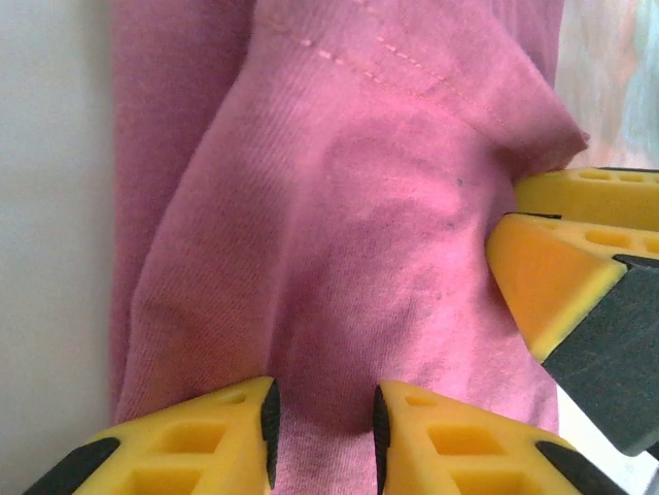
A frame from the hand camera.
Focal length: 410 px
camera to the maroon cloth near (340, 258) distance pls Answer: About 10 cm
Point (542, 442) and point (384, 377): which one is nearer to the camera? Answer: Point (542, 442)
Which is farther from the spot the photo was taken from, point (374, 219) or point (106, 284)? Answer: Point (374, 219)
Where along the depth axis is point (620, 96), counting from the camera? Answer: About 26 cm
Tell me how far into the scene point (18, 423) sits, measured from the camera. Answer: About 7 cm
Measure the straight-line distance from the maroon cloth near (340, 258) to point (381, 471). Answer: About 5 cm
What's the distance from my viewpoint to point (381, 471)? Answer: About 9 cm
